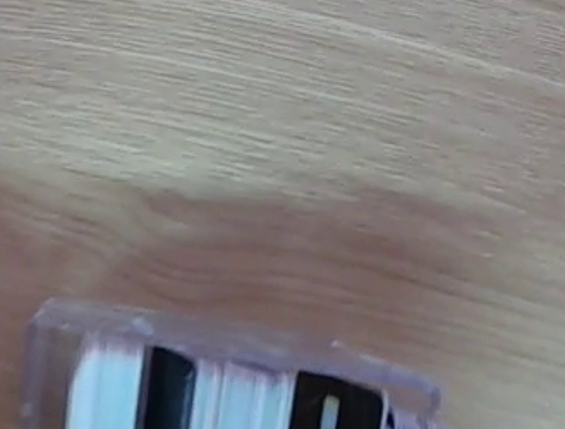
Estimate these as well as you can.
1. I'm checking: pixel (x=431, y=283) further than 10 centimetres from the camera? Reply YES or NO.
YES
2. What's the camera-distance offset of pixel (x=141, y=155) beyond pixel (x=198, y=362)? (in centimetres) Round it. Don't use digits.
eight centimetres
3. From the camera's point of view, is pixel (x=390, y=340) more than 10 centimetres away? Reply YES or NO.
YES
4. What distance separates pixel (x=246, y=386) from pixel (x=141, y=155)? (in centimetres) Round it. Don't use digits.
ten centimetres
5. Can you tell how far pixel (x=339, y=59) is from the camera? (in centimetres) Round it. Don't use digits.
twenty-two centimetres
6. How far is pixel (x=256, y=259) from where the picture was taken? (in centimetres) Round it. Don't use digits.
twenty-one centimetres
